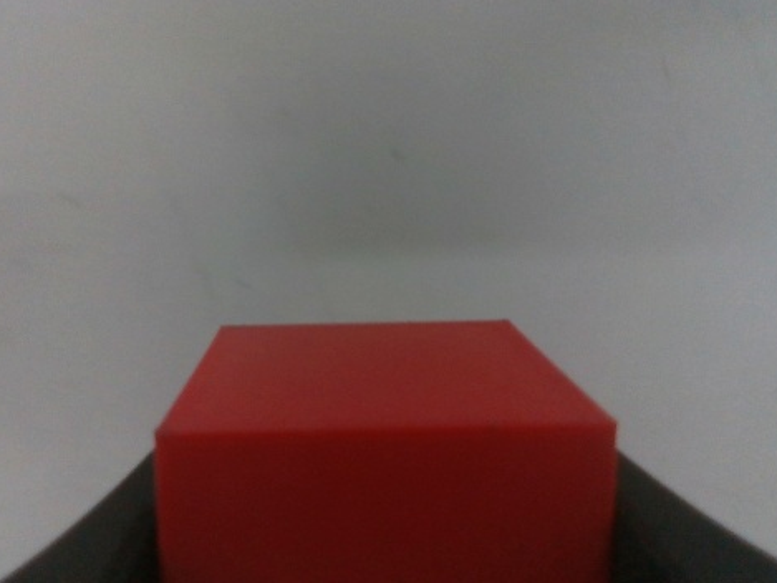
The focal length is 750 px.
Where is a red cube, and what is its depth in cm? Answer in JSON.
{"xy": [385, 451], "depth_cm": 9.7}
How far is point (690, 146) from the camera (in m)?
0.20
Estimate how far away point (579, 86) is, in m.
0.20
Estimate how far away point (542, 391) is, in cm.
11.9
